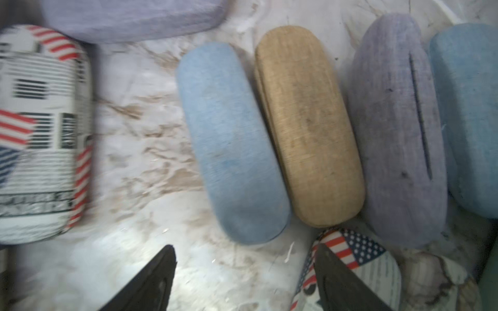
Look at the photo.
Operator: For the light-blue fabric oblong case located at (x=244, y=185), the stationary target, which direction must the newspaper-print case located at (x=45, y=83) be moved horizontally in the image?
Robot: right
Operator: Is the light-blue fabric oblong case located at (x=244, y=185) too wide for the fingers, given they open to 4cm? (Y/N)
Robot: Y
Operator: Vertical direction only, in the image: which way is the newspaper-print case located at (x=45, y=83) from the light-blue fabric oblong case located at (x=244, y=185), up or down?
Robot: up
